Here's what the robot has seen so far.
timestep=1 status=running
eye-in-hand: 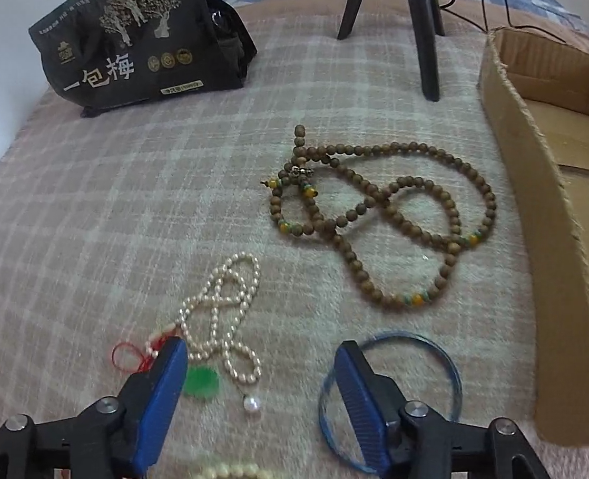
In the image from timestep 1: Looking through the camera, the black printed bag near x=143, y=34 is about 0.23 m away.
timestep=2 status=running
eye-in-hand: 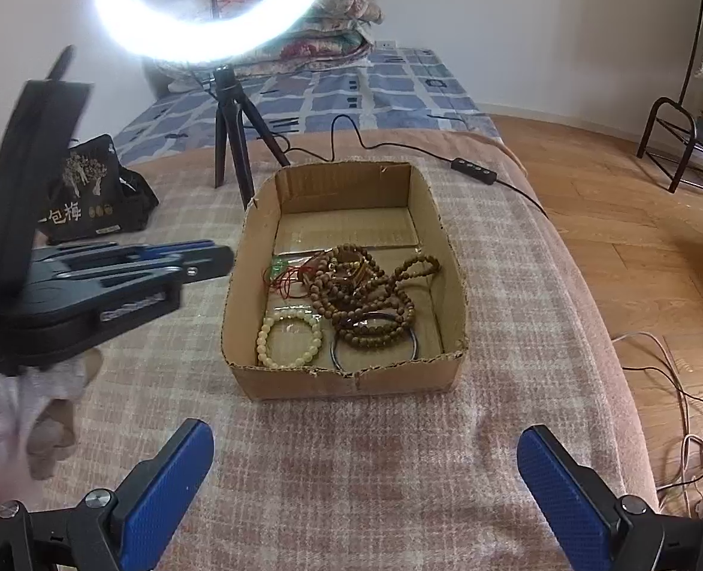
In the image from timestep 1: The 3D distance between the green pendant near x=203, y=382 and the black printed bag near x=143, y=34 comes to 0.30 m.
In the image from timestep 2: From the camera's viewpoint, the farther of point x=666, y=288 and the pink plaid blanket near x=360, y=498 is point x=666, y=288.
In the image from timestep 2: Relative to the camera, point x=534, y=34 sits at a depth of 1.25 m.
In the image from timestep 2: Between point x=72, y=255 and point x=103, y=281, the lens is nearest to point x=103, y=281.
